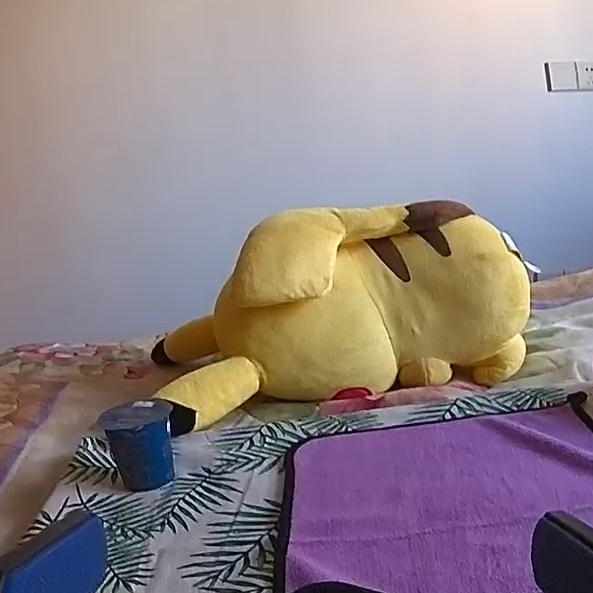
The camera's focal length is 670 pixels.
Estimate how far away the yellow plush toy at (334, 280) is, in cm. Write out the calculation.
Actual span ≈ 21.0 cm
Edges: (323, 209), (351, 387)
Apparent span = √((351 - 323)² + (387 - 209)²) = 180 px
Depth = focal length · actual span / apparent span = 670 · 21.0 / 180 = 78.2 cm
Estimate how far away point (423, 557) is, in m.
0.420
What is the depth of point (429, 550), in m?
0.428
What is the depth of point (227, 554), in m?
0.458
